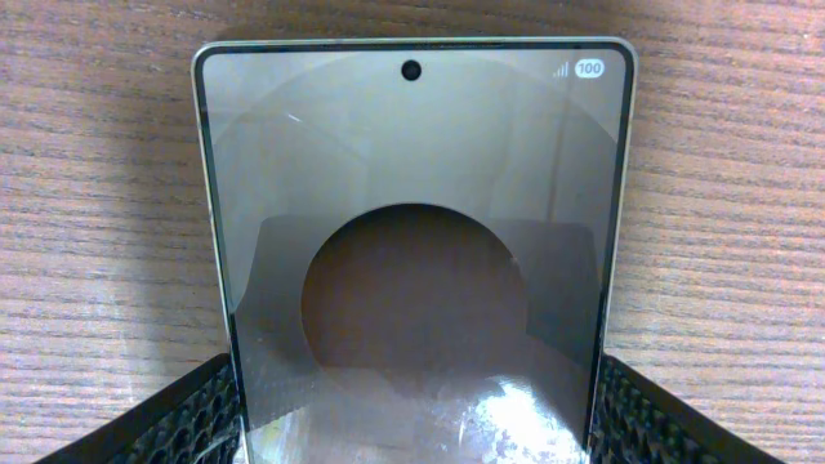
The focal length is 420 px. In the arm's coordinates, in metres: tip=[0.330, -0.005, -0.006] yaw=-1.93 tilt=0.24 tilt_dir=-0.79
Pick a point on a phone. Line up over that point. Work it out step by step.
Phone: at (417, 156)
Going straight down, the gripper lands at: (411, 380)
Offset right in the picture ~ -0.001 m
Offset up in the picture ~ 0.050 m
Picture right, in the arm's axes = (cos(yaw), sin(yaw)) = (cos(-1.93), sin(-1.93)) = (-0.352, -0.936)
Picture up, in the arm's axes = (-sin(yaw), cos(yaw)) = (0.936, -0.352)
Move = offset right * picture right + offset up * picture up = -0.001 * (-0.352, -0.936) + 0.050 * (0.936, -0.352) = (0.047, -0.017) m
New position = tip + move = (0.330, -0.005) + (0.047, -0.017) = (0.377, -0.022) m
Length of the move = sqrt(0.047**2 + (-0.017)**2) = 0.050 m
Lined up to begin with (within 0.02 m)? 0.050 >= 0.02, so no
